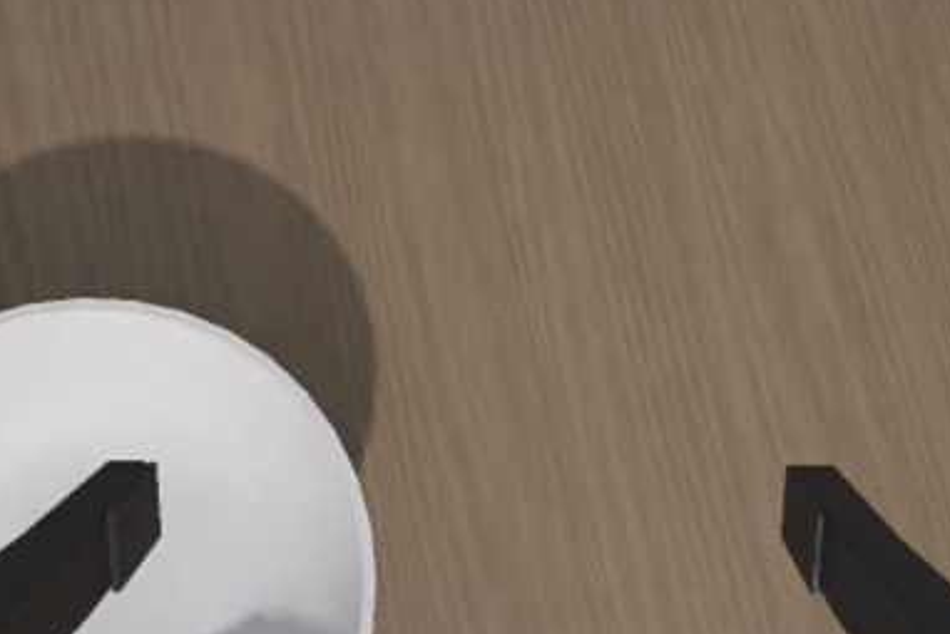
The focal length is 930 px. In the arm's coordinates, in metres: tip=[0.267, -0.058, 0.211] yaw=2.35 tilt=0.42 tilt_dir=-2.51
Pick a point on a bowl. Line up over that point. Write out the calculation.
Bowl: pixel (21, 443)
Spot straight below the gripper: (463, 475)
Error right in the image ~ -0.125 m
Error up in the image ~ 0.008 m
Image right, in the arm's axes = (cos(yaw), sin(yaw)) = (cos(2.35), sin(2.35)) = (-0.703, 0.711)
Image up, in the arm's axes = (-sin(yaw), cos(yaw)) = (-0.711, -0.703)
Move = error right * image right + error up * image up = -0.125 * (-0.703, 0.711) + 0.008 * (-0.711, -0.703) = (0.082, -0.094) m
New position = tip + move = (0.267, -0.058) + (0.082, -0.094) = (0.349, -0.152) m
Length of the move = sqrt(0.082**2 + (-0.094)**2) = 0.125 m
Lined up to begin with (within 0.02 m)? 0.125 >= 0.02, so no
